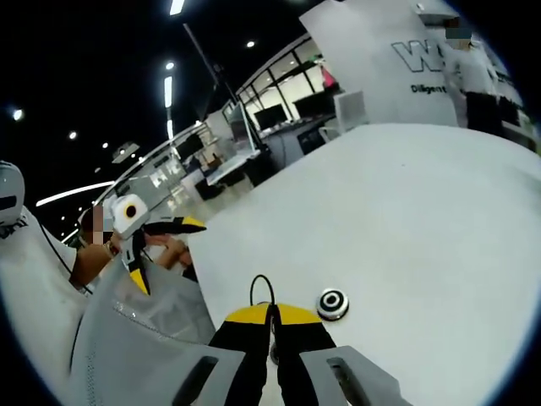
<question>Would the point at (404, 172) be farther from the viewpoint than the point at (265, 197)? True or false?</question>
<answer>False</answer>
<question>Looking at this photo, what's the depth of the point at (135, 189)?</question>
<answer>Approximately 4.08 m</answer>
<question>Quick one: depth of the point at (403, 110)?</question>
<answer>Approximately 1.30 m</answer>
